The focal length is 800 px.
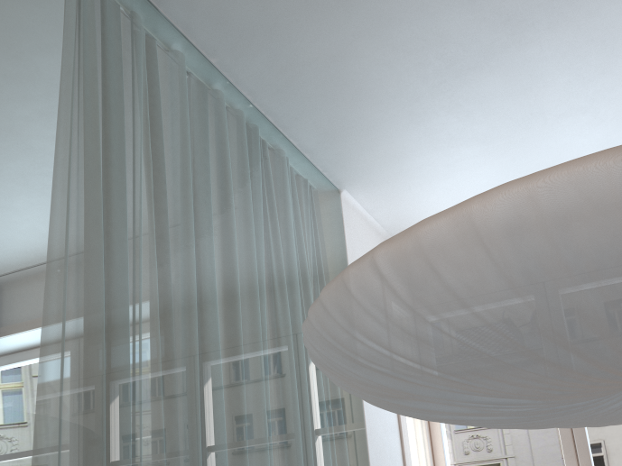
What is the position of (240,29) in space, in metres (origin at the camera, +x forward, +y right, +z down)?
(2.54, -0.22, -0.63)

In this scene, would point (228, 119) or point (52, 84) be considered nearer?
point (52, 84)

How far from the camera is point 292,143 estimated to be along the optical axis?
10.5 feet

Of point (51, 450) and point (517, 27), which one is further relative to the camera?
point (517, 27)

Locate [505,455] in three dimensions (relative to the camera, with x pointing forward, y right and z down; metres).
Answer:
(58.76, 14.53, 16.65)

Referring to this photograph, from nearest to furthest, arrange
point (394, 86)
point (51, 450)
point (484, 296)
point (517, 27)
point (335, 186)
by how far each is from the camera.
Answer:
1. point (484, 296)
2. point (51, 450)
3. point (517, 27)
4. point (394, 86)
5. point (335, 186)

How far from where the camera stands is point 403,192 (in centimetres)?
369

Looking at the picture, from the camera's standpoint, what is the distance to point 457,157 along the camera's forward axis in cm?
343

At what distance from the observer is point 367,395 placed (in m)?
1.61

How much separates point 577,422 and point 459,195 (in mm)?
2126

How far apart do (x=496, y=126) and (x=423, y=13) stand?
82 cm

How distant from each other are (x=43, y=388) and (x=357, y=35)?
1.57m

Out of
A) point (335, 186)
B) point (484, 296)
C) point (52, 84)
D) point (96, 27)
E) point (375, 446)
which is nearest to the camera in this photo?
point (484, 296)

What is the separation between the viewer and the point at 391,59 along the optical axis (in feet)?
9.02

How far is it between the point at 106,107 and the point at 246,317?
780 millimetres

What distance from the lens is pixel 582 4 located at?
8.48ft

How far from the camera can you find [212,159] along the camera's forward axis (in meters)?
2.50

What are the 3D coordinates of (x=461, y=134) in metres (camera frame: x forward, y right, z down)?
(3.26, 0.60, -0.39)

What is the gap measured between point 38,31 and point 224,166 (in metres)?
0.84

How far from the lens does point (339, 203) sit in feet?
11.7

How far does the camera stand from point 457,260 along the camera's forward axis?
3.64ft

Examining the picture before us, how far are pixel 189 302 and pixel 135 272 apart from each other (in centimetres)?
24

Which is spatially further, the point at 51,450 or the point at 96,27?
the point at 96,27
